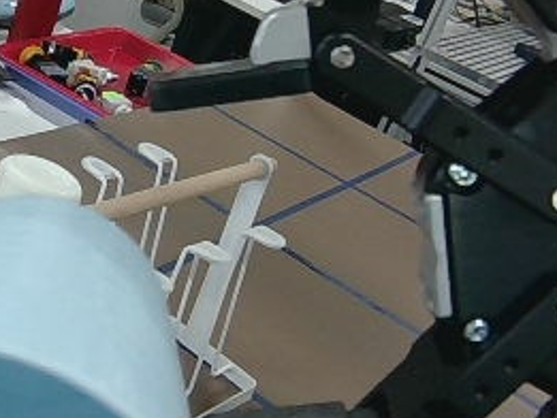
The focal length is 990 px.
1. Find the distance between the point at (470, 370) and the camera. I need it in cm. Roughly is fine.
I'd say 23 cm.
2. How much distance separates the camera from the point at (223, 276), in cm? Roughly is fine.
75 cm from the camera.
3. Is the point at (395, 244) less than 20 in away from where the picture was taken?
no
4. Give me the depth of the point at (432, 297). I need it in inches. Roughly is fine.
Approximately 9 in.
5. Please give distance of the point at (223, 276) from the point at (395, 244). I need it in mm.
407 mm
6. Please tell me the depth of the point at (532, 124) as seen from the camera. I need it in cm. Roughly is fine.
Maybe 22 cm.
